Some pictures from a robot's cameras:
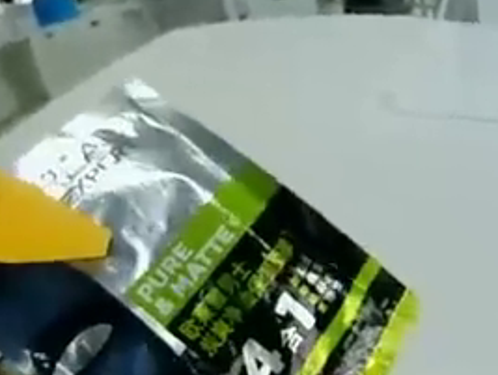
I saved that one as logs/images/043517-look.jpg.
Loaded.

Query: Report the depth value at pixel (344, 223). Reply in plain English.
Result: That's 177 mm.
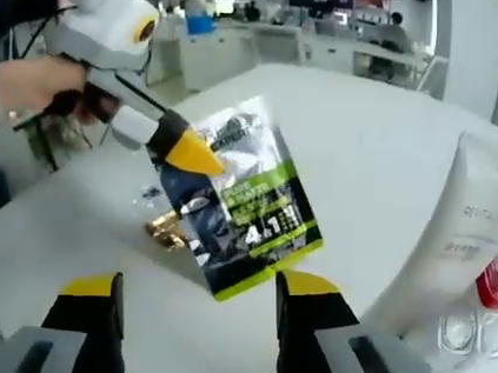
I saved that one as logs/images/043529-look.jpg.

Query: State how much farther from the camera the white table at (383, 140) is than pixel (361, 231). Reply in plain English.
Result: Roughly 180 mm farther from the camera.
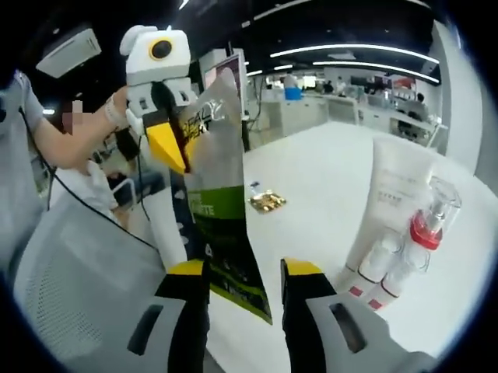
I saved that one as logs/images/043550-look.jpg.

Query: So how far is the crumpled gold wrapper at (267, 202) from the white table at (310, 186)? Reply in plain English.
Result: 116 mm
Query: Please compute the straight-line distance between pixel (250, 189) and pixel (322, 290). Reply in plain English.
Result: About 340 mm apart.
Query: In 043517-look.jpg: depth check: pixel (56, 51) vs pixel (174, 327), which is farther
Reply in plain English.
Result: I think pixel (56, 51).
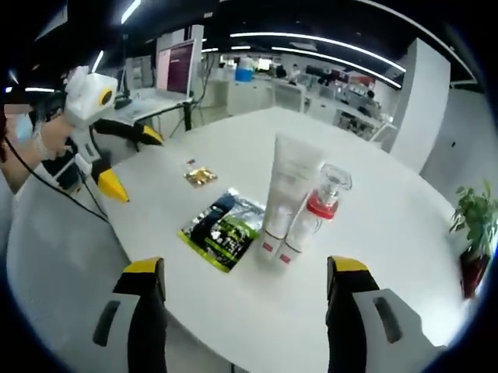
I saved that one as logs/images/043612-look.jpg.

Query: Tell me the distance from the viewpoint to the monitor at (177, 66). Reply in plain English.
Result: 480 mm.
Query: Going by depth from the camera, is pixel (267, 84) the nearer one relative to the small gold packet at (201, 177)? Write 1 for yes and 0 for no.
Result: 0
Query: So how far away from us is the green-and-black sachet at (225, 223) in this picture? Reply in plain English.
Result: Depth: 298 mm.
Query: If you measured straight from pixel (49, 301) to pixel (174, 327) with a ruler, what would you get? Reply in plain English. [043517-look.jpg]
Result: 37 mm or so.
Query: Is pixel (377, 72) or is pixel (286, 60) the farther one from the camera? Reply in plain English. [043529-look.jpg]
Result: Pixel (377, 72) is further away.
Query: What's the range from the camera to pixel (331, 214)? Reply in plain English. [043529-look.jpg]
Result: Roughly 299 mm from the viewpoint.
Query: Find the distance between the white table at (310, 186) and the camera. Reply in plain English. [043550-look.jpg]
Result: Close to 370 mm.
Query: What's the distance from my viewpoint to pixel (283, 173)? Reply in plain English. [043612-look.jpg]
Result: Somewhere near 188 mm.
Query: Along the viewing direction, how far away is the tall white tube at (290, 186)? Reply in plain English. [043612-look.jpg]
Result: Depth: 192 mm.
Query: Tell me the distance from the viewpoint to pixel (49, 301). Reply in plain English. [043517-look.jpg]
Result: Depth: 98 mm.
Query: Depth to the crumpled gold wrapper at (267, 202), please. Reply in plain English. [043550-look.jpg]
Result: Looks like 346 mm.
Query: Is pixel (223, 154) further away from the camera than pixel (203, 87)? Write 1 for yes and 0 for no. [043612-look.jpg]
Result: 0
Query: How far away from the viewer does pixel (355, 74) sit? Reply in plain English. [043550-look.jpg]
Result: Estimated at 3139 mm.
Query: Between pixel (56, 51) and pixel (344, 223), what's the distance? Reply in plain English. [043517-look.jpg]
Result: The distance is about 2607 mm.
